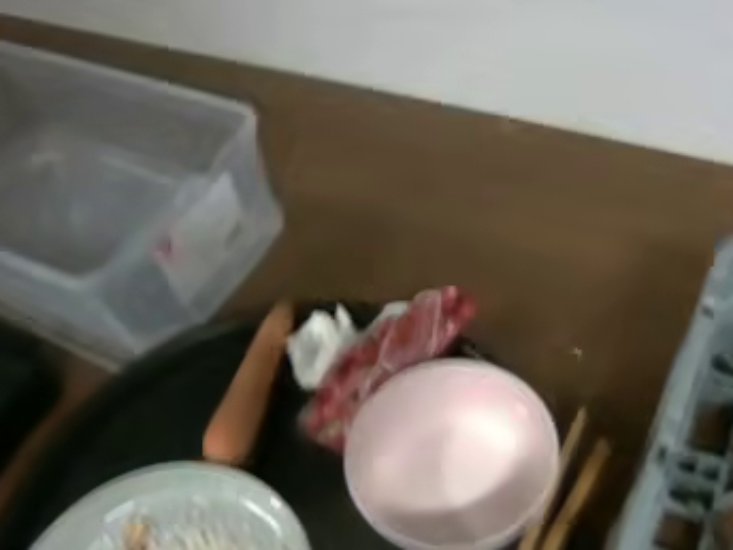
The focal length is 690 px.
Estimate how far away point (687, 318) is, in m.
0.492
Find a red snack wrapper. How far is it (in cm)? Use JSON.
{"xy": [410, 337], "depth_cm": 45.3}
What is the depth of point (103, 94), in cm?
59.9
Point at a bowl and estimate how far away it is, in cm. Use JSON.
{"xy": [452, 440], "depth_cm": 44.2}
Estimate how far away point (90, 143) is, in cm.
66.4
